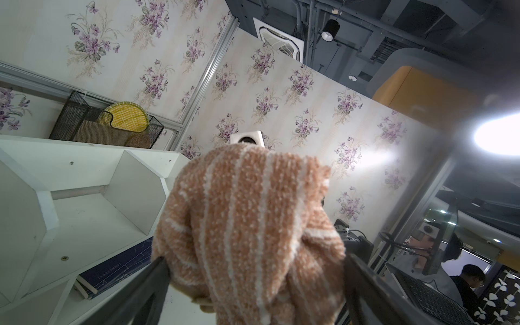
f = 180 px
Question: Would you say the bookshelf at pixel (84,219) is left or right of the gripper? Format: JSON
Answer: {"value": "left"}

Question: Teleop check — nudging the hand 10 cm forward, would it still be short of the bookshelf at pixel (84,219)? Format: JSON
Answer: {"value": true}

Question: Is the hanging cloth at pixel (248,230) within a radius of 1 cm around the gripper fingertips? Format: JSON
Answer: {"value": false}

